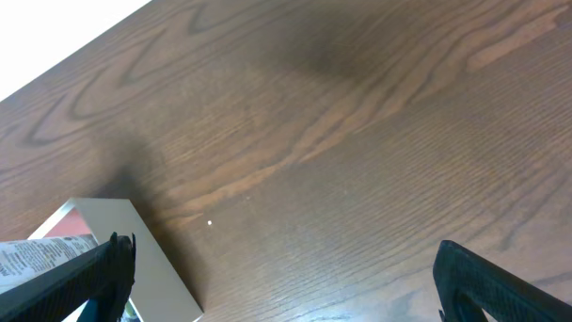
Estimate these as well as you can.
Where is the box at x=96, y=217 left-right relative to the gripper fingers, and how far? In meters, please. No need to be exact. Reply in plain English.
With respect to the gripper tips, the lateral displacement of the box at x=96, y=217 is 0.22 m to the left.
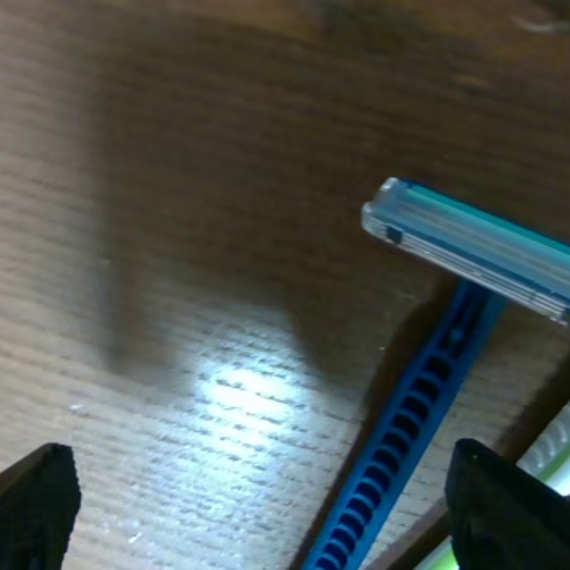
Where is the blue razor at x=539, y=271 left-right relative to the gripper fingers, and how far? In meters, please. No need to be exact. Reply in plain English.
With respect to the gripper tips, the lateral displacement of the blue razor at x=539, y=271 is 0.05 m to the right.
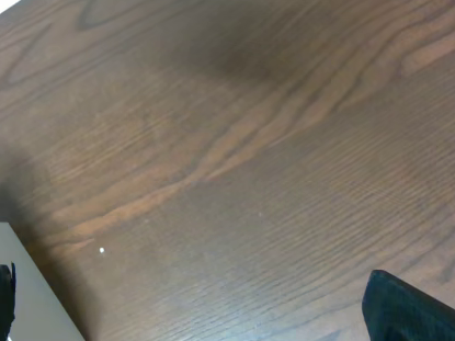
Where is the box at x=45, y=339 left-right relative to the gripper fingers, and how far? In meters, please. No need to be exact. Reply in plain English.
With respect to the gripper tips, the lateral displacement of the box at x=45, y=339 is 0.14 m to the left.
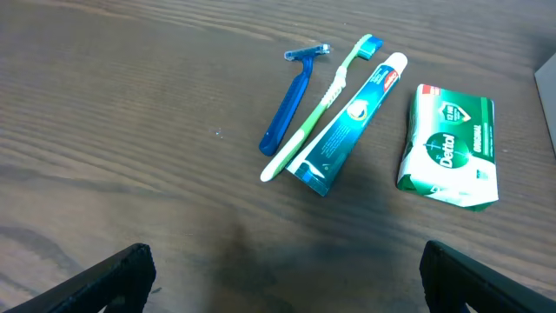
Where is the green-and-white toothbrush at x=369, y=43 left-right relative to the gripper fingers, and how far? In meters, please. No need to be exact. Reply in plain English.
With respect to the gripper tips, the lateral displacement of the green-and-white toothbrush at x=369, y=43 is 0.09 m to the right.
